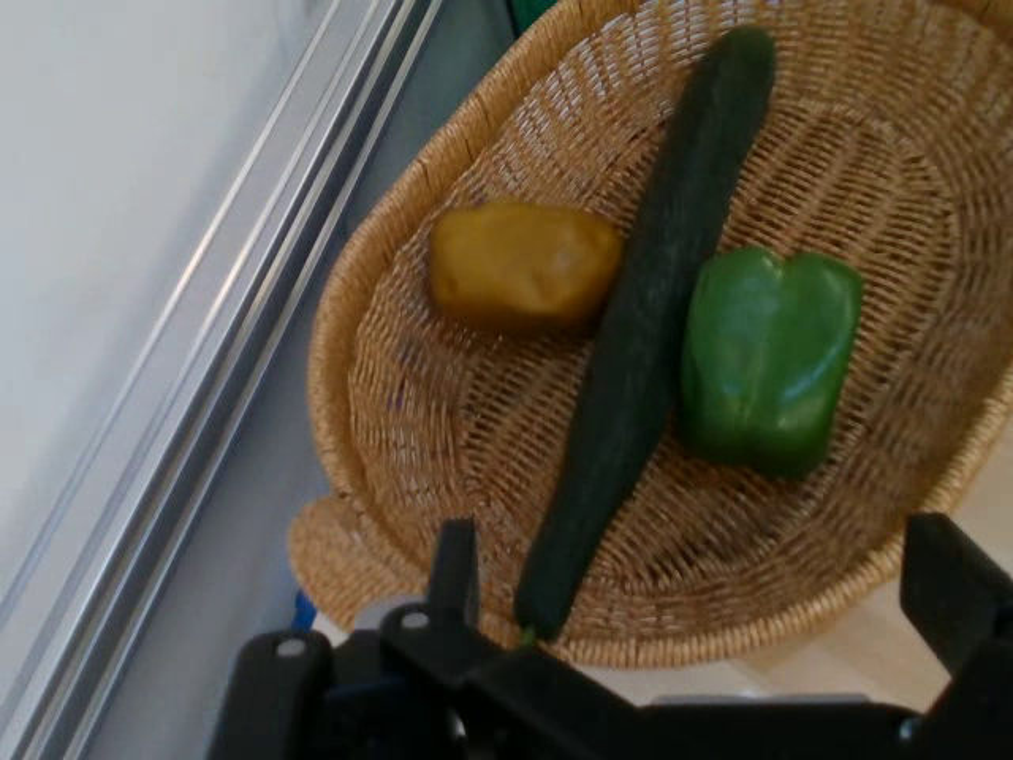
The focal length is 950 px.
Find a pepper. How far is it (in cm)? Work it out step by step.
Location: (771, 325)
Edge pixels: (739, 464), (786, 259)
Apparent span = sqrt((786 - 739)**2 + (464 - 259)**2) = 210 px
Actual span ~ 8.1 cm
Depth = focal length * actual span / apparent span = 950 * 8.1 / 210 = 36.6 cm
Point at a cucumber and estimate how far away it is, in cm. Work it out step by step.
Location: (630, 376)
Edge pixels: (602, 318), (680, 343)
Apparent span = sqrt((680 - 602)**2 + (343 - 318)**2) = 82 px
Actual span ~ 3.4 cm
Depth = focal length * actual span / apparent span = 950 * 3.4 / 82 = 39.4 cm
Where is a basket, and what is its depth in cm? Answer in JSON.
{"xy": [880, 162], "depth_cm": 44.9}
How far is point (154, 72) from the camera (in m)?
0.574
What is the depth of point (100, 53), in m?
0.535
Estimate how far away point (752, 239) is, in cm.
44.9
